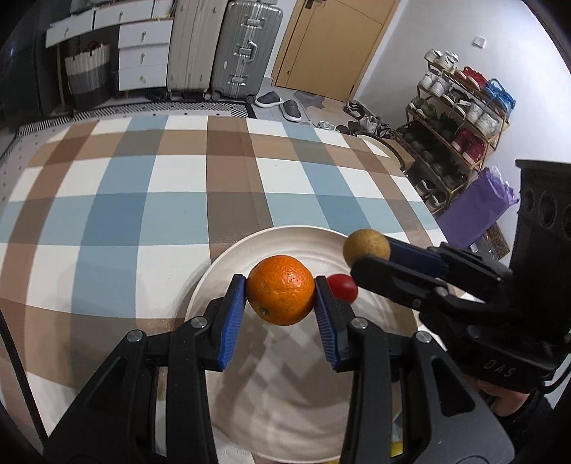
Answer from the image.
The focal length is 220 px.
Q: Is the orange small enough across to fit a 60 millimeters opening? Reply YES or NO.
A: YES
Q: Depth-wise, which is further back, the white plate or the red tomato?
A: red tomato
